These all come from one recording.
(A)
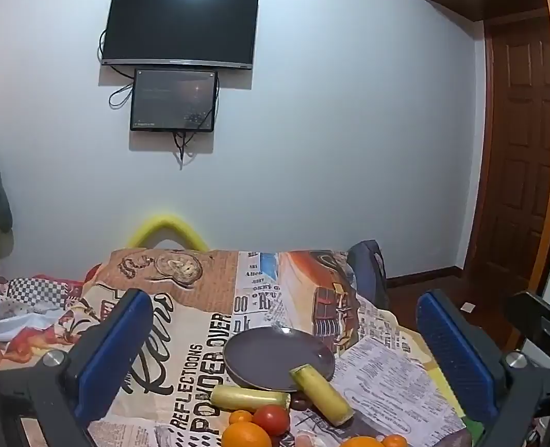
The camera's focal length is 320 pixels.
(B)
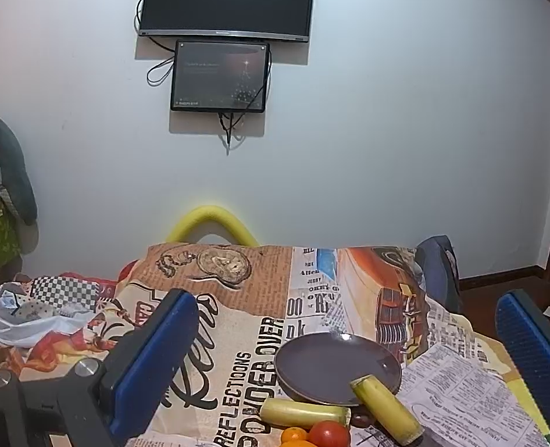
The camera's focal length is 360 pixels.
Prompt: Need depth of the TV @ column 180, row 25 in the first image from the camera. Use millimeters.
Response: 1195 mm.

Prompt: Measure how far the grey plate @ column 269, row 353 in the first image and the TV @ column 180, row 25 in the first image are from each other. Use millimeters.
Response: 1373 mm.

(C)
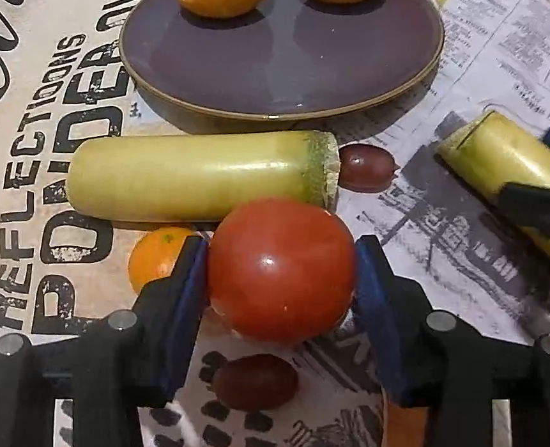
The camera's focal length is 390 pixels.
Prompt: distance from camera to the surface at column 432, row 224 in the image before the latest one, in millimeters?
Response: 1751 mm.

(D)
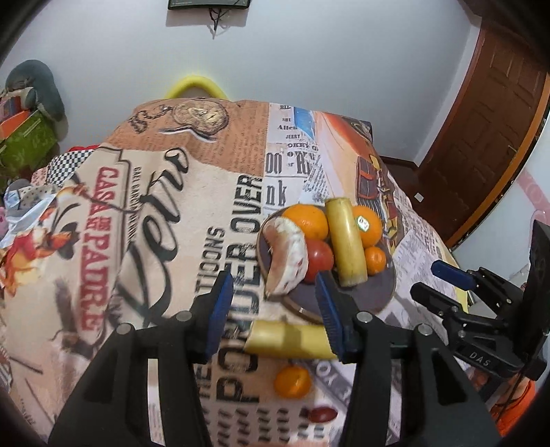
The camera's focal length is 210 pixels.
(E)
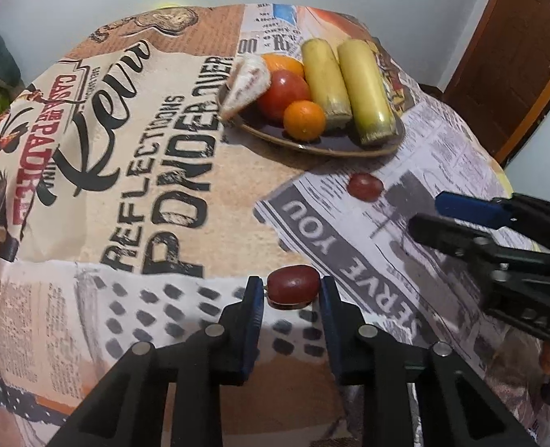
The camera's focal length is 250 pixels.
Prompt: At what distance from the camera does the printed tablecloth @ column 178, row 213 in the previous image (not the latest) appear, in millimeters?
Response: 266 mm.

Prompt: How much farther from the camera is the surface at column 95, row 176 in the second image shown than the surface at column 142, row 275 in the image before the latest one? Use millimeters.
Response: 1253 mm.

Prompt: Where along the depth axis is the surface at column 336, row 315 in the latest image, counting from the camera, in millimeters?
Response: 89 mm.

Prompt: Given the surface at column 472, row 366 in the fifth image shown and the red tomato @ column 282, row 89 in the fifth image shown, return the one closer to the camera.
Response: The surface at column 472, row 366 in the fifth image shown.

